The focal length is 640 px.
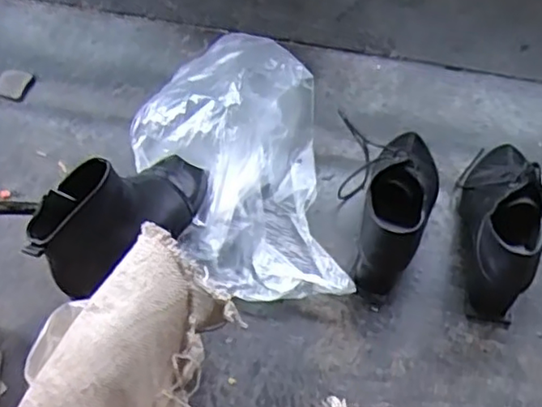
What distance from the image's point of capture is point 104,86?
2.708ft

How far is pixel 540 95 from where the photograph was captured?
817 millimetres

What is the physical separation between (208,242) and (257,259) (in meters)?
0.057

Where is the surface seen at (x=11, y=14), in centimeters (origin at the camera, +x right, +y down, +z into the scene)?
(-36.0, -26.2, 87.6)

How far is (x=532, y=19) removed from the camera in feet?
2.901

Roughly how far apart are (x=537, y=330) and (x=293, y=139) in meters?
0.344

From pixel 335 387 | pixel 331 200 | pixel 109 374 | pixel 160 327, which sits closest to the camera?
pixel 109 374

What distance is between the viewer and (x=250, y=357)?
673mm

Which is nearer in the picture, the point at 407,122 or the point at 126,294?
the point at 126,294

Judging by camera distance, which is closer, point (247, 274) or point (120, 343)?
point (120, 343)

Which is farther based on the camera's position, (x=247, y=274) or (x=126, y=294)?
(x=247, y=274)

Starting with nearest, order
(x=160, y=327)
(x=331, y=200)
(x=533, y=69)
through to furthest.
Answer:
1. (x=160, y=327)
2. (x=331, y=200)
3. (x=533, y=69)

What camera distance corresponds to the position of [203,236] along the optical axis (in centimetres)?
71.1

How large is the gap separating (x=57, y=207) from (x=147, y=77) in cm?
29.2

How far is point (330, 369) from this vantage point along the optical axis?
0.667 metres

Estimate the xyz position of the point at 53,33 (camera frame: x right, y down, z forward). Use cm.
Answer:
(-29.6, -23.1, 85.9)

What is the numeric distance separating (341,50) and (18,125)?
42.7cm

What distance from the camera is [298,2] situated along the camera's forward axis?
2.929 feet

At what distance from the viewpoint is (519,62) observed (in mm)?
840

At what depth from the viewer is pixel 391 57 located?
2.762 ft

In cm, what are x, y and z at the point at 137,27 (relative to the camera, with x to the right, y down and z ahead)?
(-18.2, -23.9, 86.2)

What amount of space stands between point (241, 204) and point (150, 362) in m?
0.443

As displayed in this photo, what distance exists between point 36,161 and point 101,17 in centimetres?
22.9
